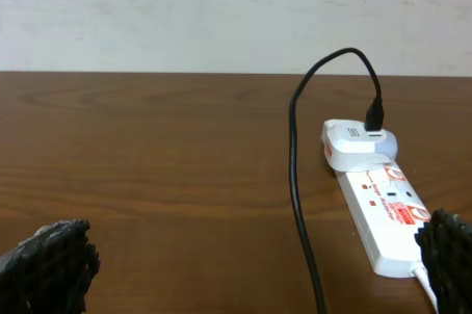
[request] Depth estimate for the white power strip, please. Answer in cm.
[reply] 29.6 cm
